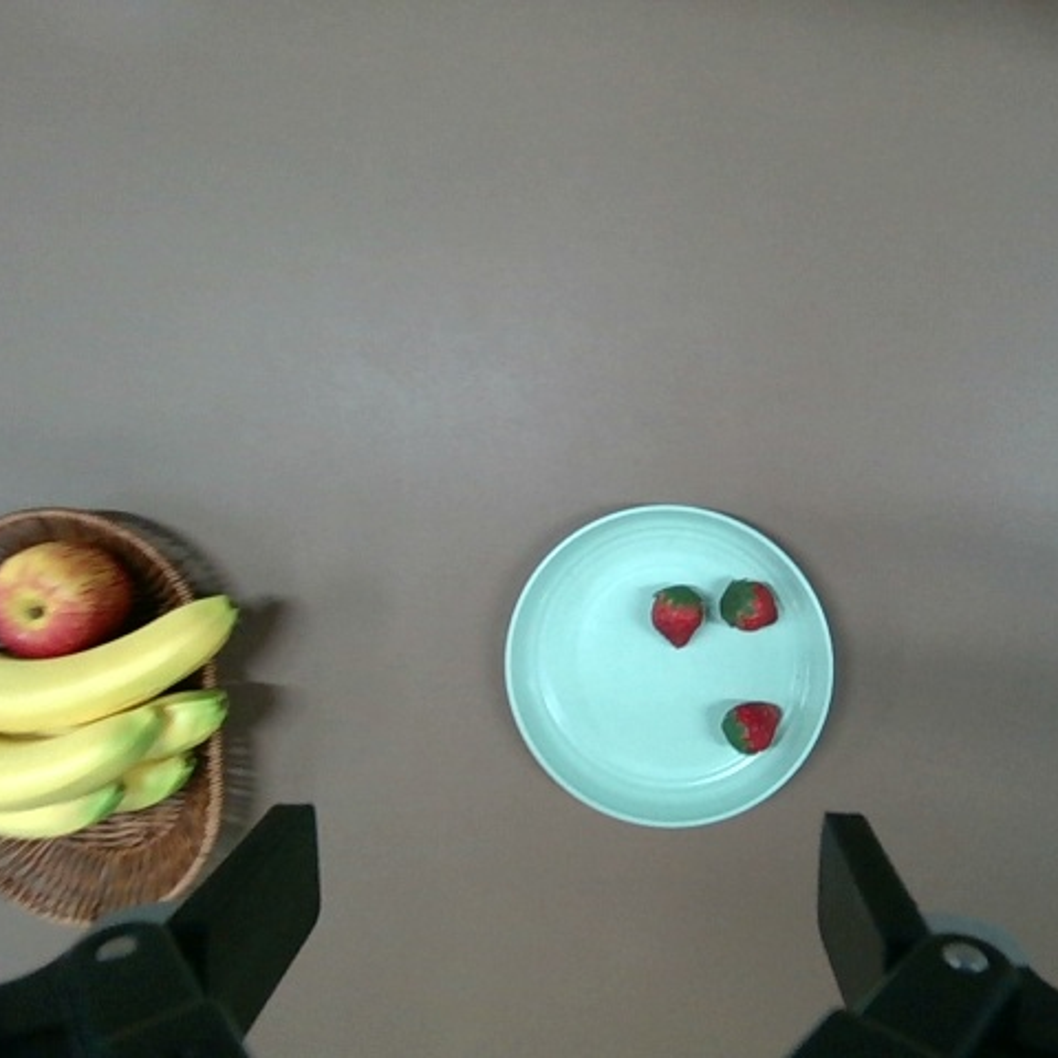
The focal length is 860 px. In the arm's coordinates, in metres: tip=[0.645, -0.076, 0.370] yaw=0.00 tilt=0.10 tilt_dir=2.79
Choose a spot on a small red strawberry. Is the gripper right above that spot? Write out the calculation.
Small red strawberry: pixel (677, 607)
Spot straight below the gripper: (661, 609)
Gap right in the picture ≈ 0.010 m
Gap up in the picture ≈ 0.002 m
Picture right, in the arm's axes = (cos(yaw), sin(yaw)) = (cos(0.00), sin(0.00)) = (1.000, 0.000)
Picture up, in the arm's axes = (-sin(yaw), cos(yaw)) = (0.000, 1.000)
Move = gap right × picture right + gap up × picture up = 0.010 × (1.000, 0.000) + 0.002 × (0.000, 1.000) = (0.010, 0.002) m
New position = tip + move = (0.645, -0.076) + (0.010, 0.002) = (0.655, -0.074) m
Distance to move = √(0.010² + 0.002²) = 0.010 m
Lined up (within 0.02 m)? 0.010 < 0.02, so yes
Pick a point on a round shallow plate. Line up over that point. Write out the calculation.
Round shallow plate: pixel (620, 710)
Spot straight below the gripper: (661, 609)
Gap right in the picture ≈ -0.029 m
Gap up in the picture ≈ -0.068 m
Picture right, in the arm's axes = (cos(yaw), sin(yaw)) = (cos(0.00), sin(0.00)) = (1.000, 0.000)
Picture up, in the arm's axes = (-sin(yaw), cos(yaw)) = (0.000, 1.000)
Move = gap right × picture right + gap up × picture up = -0.029 × (1.000, 0.000) + (-0.068) × (0.000, 1.000) = (-0.029, -0.068) m
New position = tip + move = (0.645, -0.076) + (-0.029, -0.068) = (0.616, -0.144) m
Distance to move = √((-0.029)² + (-0.068)²) = 0.074 m
Already lined up (within 0.02 m)? 0.074 ≥ 0.02, so no
